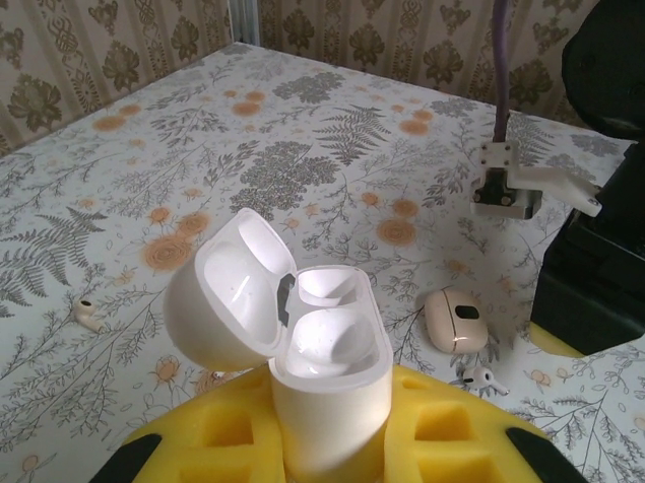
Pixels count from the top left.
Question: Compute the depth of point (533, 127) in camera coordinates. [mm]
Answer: 561

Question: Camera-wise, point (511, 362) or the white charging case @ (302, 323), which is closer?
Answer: white charging case @ (302, 323)

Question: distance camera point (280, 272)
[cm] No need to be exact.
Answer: 9

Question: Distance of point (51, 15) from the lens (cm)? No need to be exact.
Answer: 49

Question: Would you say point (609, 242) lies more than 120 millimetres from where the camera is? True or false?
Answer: True

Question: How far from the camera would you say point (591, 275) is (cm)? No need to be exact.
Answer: 22

